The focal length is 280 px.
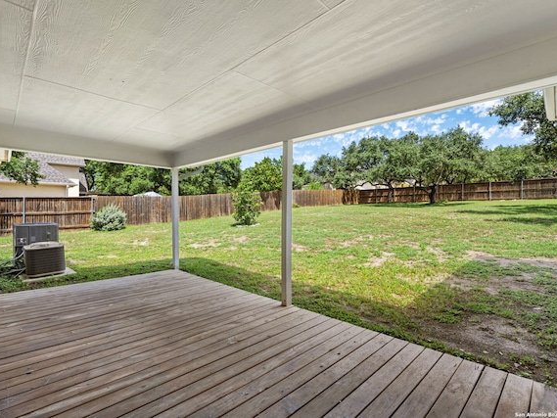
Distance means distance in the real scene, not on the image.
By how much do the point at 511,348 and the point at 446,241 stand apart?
418 cm

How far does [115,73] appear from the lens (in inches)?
82.5

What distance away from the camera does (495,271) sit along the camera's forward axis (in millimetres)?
4470

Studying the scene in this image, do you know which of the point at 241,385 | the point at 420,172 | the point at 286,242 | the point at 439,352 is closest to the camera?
the point at 241,385

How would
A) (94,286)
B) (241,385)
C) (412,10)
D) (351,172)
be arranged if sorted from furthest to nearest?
(351,172) → (94,286) → (241,385) → (412,10)

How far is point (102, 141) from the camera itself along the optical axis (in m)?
4.22

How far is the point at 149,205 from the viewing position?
11.0 meters

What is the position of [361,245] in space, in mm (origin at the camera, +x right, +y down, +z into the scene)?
(2021, 877, 6740)

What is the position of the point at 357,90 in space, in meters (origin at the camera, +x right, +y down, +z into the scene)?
(0.66, -0.98, 2.30)

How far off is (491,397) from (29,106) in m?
4.38

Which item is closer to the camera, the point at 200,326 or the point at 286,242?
the point at 200,326

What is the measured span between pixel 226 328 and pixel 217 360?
0.56 metres

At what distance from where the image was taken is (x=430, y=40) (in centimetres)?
159

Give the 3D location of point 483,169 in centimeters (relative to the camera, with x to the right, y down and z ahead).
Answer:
(745, -142, 1001)

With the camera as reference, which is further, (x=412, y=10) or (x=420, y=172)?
(x=420, y=172)

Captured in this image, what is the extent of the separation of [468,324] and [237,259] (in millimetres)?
4327

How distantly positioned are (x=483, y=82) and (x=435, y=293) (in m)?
3.13

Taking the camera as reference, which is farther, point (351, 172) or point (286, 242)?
point (351, 172)

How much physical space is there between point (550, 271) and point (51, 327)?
21.1 feet

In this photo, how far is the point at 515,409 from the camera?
147 centimetres

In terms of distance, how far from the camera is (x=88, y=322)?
275 centimetres

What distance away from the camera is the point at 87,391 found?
5.61 ft

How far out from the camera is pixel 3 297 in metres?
3.57
